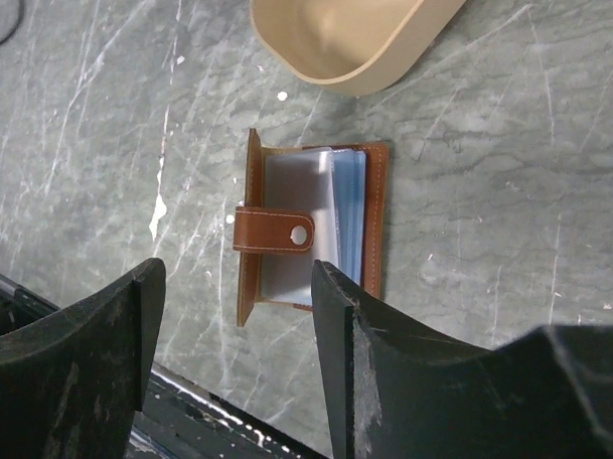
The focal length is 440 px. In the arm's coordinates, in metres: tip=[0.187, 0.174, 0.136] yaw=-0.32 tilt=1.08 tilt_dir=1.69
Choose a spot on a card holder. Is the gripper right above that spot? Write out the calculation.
Card holder: pixel (266, 224)
Spot straight below the gripper: (380, 257)
Error right in the image ≈ -0.043 m
Error up in the image ≈ 0.018 m
Image right, in the arm's axes = (cos(yaw), sin(yaw)) = (cos(-0.32), sin(-0.32)) = (0.949, -0.315)
Image up, in the arm's axes = (-sin(yaw), cos(yaw)) = (0.315, 0.949)
Move = error right · image right + error up · image up = -0.043 · (0.949, -0.315) + 0.018 · (0.315, 0.949) = (-0.035, 0.031) m
New position = tip + move = (0.187, 0.174) + (-0.035, 0.031) = (0.152, 0.205) m
Length of the move = √((-0.035)² + 0.031²) = 0.047 m
Lined up (within 0.02 m)? 0.047 ≥ 0.02, so no
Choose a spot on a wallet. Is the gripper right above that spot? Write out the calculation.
Wallet: pixel (310, 212)
Spot straight below the gripper: (380, 257)
Error right in the image ≈ -0.035 m
Error up in the image ≈ 0.025 m
Image right, in the arm's axes = (cos(yaw), sin(yaw)) = (cos(-0.32), sin(-0.32)) = (0.949, -0.315)
Image up, in the arm's axes = (-sin(yaw), cos(yaw)) = (0.315, 0.949)
Move = error right · image right + error up · image up = -0.035 · (0.949, -0.315) + 0.025 · (0.315, 0.949) = (-0.025, 0.035) m
New position = tip + move = (0.187, 0.174) + (-0.025, 0.035) = (0.162, 0.209) m
Length of the move = √((-0.025)² + 0.035²) = 0.043 m
Lined up (within 0.02 m)? 0.043 ≥ 0.02, so no
